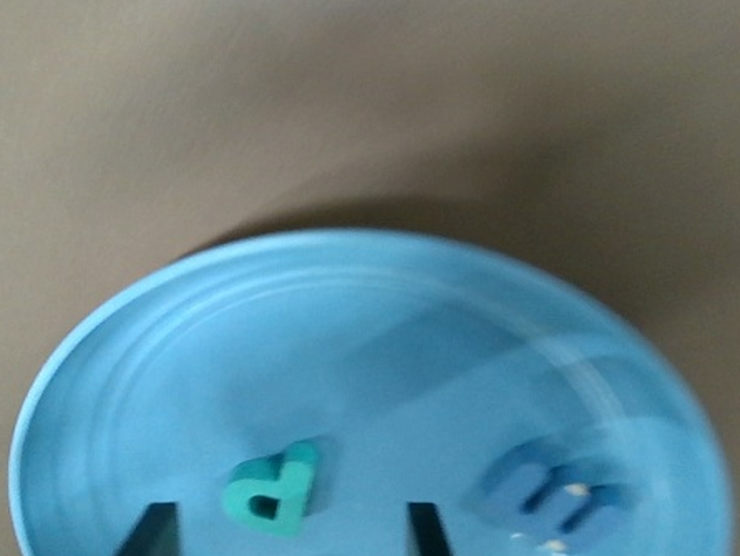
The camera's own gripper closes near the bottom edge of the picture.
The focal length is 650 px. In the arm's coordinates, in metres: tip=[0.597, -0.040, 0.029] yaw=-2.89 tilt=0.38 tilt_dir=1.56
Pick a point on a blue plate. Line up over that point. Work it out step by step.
Blue plate: pixel (379, 336)
Going straight down, the gripper lands at: (304, 469)
Error right in the picture ≈ 0.021 m
Error up in the picture ≈ 0.042 m
Picture right, in the arm's axes = (cos(yaw), sin(yaw)) = (cos(-2.89), sin(-2.89)) = (-0.969, -0.249)
Picture up, in the arm's axes = (-sin(yaw), cos(yaw)) = (0.249, -0.969)
Move = error right · picture right + error up · picture up = 0.021 · (-0.969, -0.249) + 0.042 · (0.249, -0.969) = (-0.010, -0.046) m
Target = tip + move = (0.597, -0.040) + (-0.010, -0.046) = (0.587, -0.086) m
Length of the move = √((-0.010)² + (-0.046)²) = 0.047 m
Lined up before moving (within 0.02 m)? 0.047 ≥ 0.02, so no
